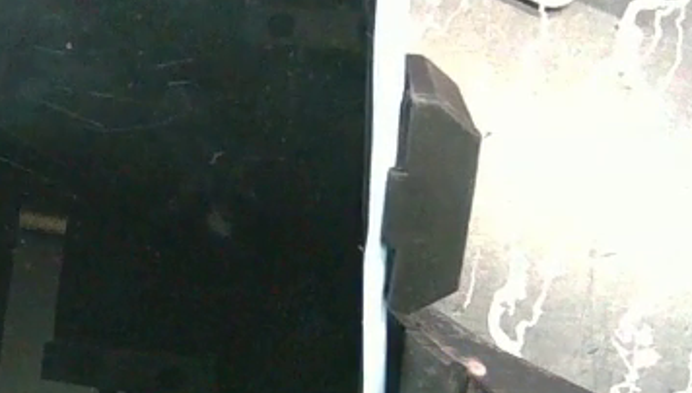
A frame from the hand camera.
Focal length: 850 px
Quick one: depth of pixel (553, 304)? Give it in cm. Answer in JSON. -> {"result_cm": 39.1}
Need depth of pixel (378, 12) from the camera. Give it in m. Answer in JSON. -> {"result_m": 0.105}
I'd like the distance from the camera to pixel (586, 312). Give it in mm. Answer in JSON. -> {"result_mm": 391}
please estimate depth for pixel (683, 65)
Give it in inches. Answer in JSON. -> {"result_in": 15.5}
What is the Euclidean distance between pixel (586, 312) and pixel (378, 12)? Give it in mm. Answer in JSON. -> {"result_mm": 311}
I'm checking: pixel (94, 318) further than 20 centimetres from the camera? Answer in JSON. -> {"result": false}
